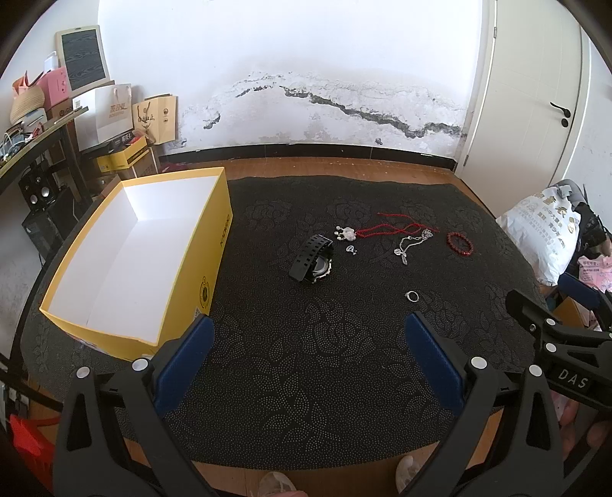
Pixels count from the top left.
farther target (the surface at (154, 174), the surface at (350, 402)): The surface at (154, 174).
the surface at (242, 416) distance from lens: 0.21 m.
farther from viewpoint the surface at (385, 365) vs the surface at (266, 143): The surface at (266, 143).
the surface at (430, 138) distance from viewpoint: 1.57 m.
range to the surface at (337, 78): 1.26 m.
